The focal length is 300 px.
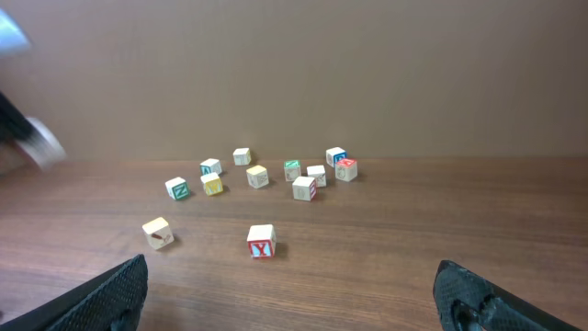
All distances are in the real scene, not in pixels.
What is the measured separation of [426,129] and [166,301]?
1.690 ft

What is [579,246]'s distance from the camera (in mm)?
337

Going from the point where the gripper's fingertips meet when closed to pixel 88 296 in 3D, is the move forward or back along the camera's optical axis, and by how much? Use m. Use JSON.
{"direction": "back", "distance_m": 0.026}

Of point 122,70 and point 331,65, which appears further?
point 122,70

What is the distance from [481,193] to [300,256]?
300 mm

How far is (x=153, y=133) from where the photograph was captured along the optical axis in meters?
0.741

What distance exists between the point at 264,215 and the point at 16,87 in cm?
80.8

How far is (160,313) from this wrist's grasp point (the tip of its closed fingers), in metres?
0.298

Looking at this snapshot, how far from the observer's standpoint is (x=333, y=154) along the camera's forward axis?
593mm

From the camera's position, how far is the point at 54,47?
698mm

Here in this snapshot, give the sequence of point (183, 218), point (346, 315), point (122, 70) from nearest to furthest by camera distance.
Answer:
point (346, 315)
point (183, 218)
point (122, 70)

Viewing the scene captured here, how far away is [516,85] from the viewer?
49.9 cm

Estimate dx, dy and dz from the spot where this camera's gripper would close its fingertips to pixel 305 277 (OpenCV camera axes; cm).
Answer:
(1.7, 9.7, 25.3)

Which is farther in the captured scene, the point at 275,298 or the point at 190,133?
the point at 190,133

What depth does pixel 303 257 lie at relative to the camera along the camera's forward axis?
377 millimetres

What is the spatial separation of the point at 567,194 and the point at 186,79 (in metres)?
0.706

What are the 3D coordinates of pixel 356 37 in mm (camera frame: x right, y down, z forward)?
(117, -226, 528)

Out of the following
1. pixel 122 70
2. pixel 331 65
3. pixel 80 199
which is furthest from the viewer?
pixel 122 70

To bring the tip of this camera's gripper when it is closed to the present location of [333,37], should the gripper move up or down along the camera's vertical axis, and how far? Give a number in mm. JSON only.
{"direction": "up", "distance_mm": 265}

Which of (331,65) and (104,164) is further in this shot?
(104,164)

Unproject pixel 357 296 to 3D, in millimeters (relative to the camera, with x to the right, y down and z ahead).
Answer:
(70, 139, 313)

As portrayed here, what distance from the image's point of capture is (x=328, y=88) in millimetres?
583

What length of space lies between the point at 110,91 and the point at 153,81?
0.133 m

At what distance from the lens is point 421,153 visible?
59.4 centimetres

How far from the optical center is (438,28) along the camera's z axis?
1.611ft

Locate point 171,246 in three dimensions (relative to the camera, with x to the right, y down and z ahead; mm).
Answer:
(-174, 120, 431)

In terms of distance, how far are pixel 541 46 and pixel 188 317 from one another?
24.92 inches
